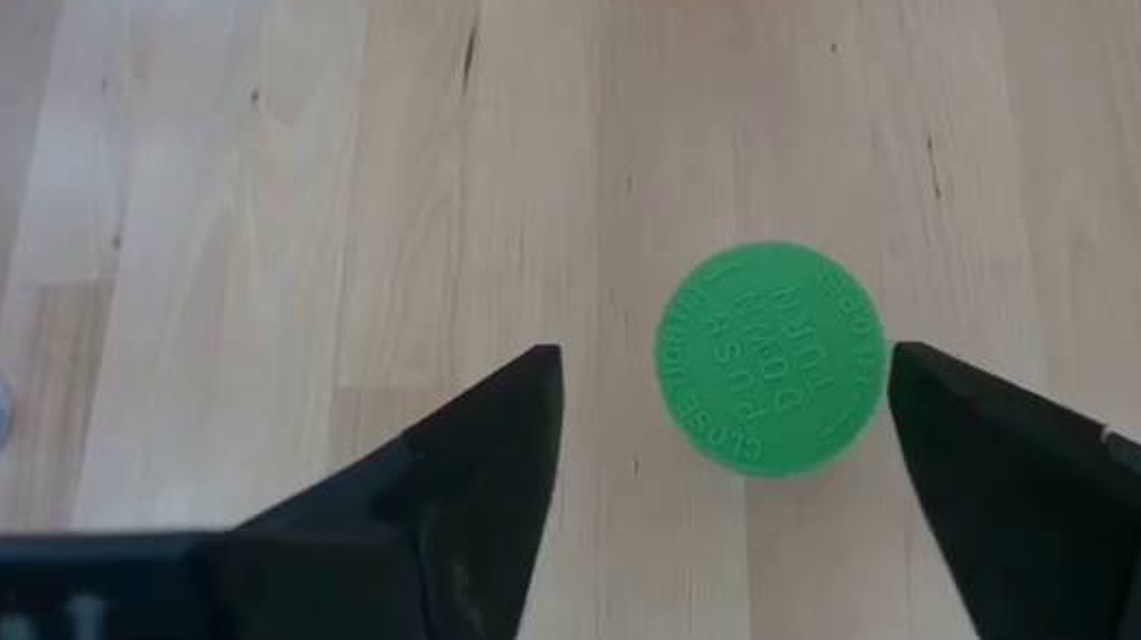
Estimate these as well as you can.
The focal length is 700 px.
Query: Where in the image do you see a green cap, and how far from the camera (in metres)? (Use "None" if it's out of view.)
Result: column 769, row 358, 0.13 metres
